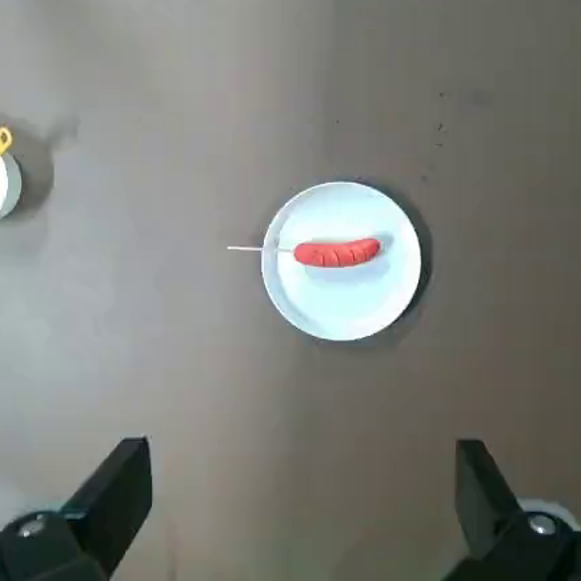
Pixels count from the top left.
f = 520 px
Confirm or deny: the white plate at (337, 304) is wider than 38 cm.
no
